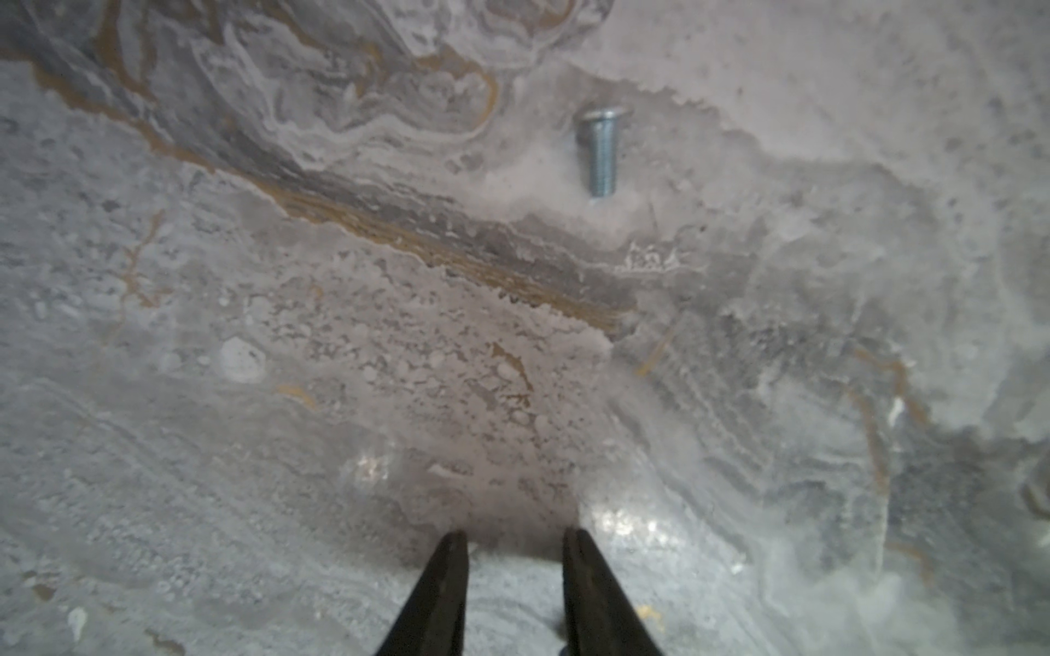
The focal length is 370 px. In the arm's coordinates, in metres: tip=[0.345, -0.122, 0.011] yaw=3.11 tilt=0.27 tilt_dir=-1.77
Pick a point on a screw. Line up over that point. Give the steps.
Screw: at (599, 119)
Where the gripper would land: (516, 544)
Error right in the picture ≈ 0.017 m
Error up in the picture ≈ 0.094 m
Picture right, in the arm's axes = (cos(yaw), sin(yaw)) = (cos(3.11), sin(3.11)) = (-1.000, 0.032)
Picture up, in the arm's axes = (-sin(yaw), cos(yaw)) = (-0.032, -1.000)
Move = error right · picture right + error up · picture up = 0.017 · (-1.000, 0.032) + 0.094 · (-0.032, -1.000) = (-0.020, -0.093) m
Target = tip + move = (0.345, -0.122) + (-0.020, -0.093) = (0.325, -0.215) m
Distance to move = √((-0.020)² + (-0.093)²) = 0.095 m
Lined up to begin with (within 0.02 m)? 0.095 ≥ 0.02, so no
